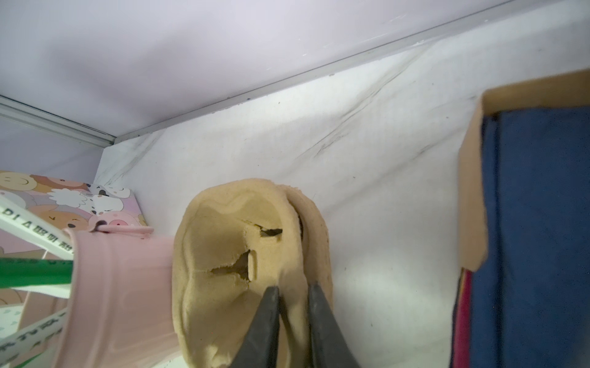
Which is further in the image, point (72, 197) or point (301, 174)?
point (72, 197)

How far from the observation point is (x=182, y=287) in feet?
0.41

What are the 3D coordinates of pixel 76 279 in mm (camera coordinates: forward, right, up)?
(106, -111, -49)

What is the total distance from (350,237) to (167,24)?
0.25m

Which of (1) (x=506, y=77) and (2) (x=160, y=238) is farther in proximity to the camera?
(2) (x=160, y=238)

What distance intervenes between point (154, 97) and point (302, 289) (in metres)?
0.38

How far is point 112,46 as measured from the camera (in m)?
0.24

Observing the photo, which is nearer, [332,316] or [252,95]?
[332,316]

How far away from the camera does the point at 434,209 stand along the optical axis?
122 mm

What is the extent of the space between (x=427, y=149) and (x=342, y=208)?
0.07 m

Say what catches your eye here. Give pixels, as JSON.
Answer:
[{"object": "tan pulp cup tray", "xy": [223, 254]}]

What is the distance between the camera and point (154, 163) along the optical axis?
350 millimetres

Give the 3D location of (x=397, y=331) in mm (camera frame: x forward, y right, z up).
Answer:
(119, 61, -83)

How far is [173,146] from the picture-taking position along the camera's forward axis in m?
0.33

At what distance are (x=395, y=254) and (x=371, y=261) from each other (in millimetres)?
16

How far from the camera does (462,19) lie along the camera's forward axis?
0.15m

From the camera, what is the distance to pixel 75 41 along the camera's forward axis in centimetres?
24.4

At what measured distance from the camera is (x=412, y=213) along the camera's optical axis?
0.13m
